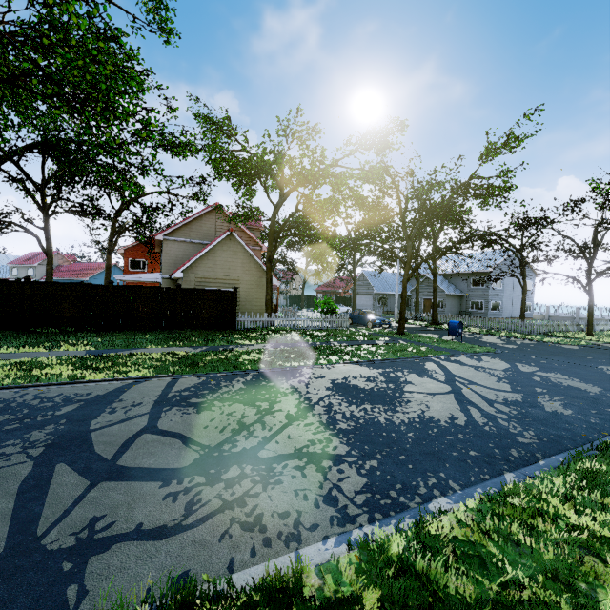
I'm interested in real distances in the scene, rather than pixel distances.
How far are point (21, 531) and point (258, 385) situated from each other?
5.31 metres

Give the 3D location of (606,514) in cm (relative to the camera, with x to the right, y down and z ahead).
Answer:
(342, 237, 345)

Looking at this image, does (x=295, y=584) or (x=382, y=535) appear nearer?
(x=295, y=584)

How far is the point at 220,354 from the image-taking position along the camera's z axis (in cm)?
1134

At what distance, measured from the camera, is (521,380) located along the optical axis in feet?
31.7

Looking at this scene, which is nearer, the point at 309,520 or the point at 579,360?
the point at 309,520

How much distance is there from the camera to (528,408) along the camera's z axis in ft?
23.3

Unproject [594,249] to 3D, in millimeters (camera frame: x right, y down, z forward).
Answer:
(22110, -4262, 23312)

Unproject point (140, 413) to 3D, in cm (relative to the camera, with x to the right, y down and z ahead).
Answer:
(-319, 210, 592)

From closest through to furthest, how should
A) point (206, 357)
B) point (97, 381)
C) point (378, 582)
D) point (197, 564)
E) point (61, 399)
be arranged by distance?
point (378, 582) → point (197, 564) → point (61, 399) → point (97, 381) → point (206, 357)

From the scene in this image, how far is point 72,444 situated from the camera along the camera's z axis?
4.62 meters

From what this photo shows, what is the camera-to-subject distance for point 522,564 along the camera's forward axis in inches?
109

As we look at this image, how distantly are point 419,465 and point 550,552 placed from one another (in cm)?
171

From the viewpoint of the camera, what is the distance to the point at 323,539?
120 inches

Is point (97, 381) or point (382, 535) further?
point (97, 381)

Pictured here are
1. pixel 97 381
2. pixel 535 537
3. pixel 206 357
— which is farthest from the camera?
pixel 206 357

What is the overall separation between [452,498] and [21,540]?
4565 millimetres

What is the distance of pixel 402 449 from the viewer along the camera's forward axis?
16.1 feet

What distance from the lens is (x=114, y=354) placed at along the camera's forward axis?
34.9 ft

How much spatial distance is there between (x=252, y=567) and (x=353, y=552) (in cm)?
95

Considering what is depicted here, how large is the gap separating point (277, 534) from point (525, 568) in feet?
7.25

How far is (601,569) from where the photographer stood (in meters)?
2.74

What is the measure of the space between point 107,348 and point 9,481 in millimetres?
8646
